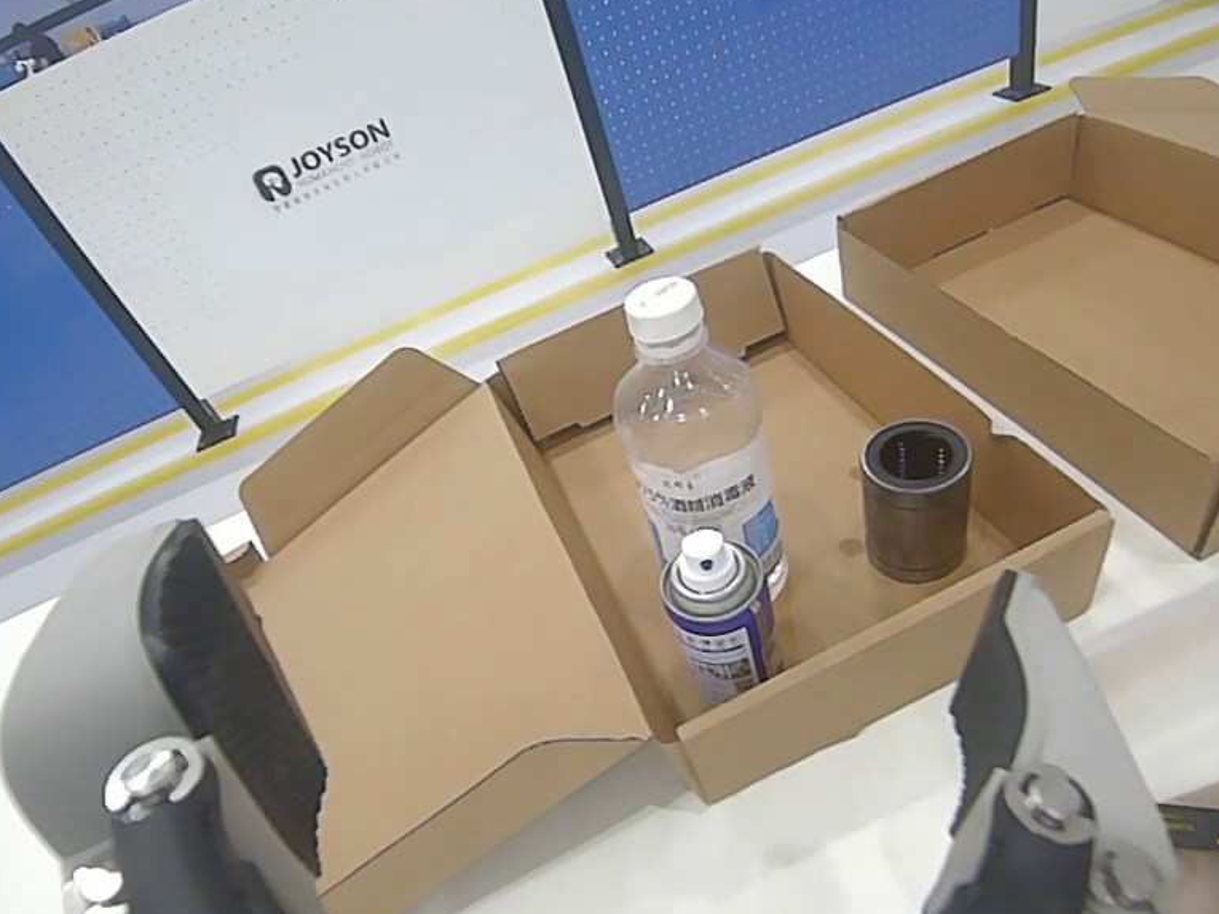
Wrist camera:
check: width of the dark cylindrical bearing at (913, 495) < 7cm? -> yes
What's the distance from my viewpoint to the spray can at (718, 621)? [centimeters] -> 30.6cm
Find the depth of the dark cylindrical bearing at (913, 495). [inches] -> 13.8in
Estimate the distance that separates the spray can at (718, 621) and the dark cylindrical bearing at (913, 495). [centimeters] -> 11.9cm
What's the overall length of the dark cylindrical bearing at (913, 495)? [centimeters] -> 8.2cm
